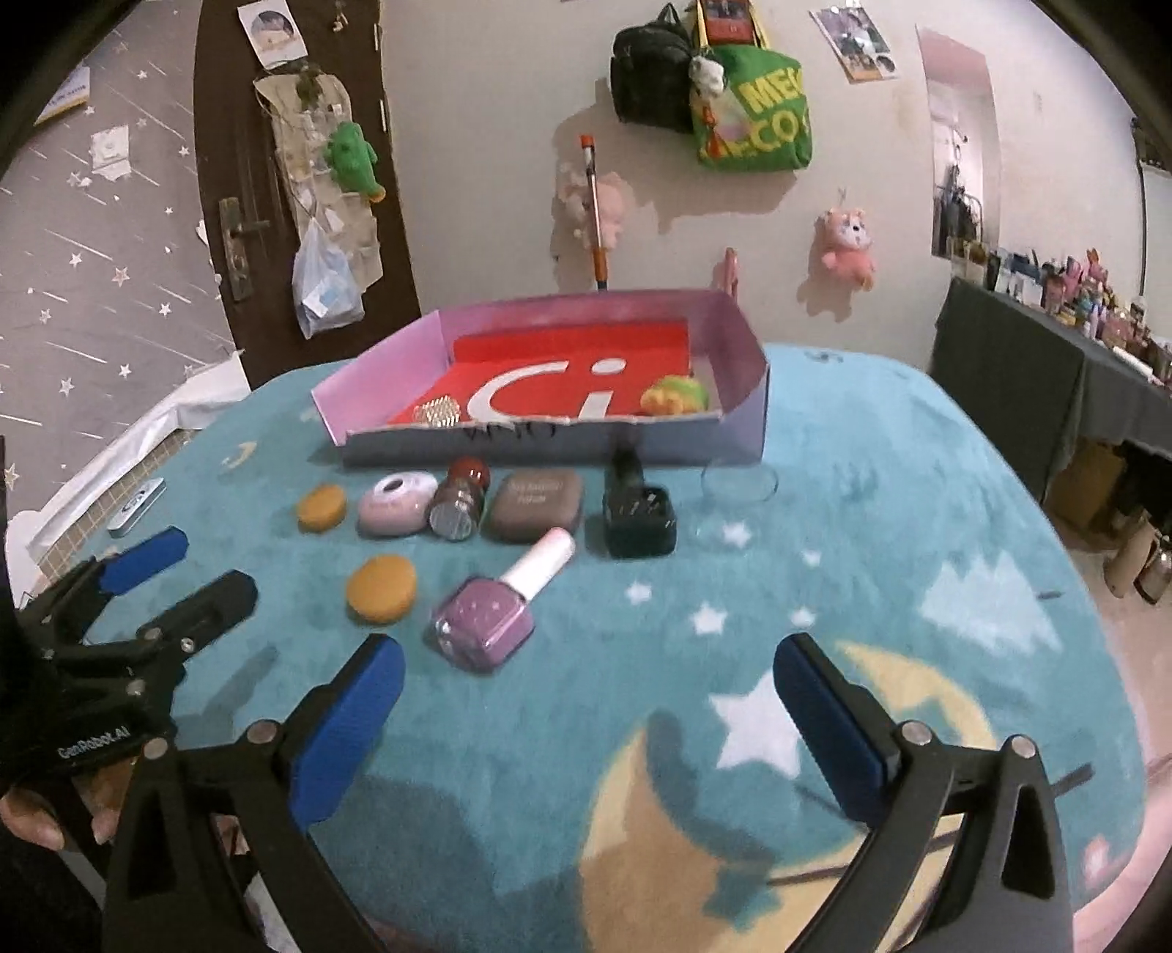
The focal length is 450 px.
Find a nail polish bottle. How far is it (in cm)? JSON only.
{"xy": [636, 511], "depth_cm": 21.4}
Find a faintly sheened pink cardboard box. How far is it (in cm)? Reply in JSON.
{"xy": [356, 402], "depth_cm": 33.2}
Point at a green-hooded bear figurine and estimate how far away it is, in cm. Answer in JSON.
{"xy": [351, 157], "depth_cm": 78.3}
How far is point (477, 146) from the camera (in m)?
1.029
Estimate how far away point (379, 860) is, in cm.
10.8
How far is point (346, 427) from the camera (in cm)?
32.0
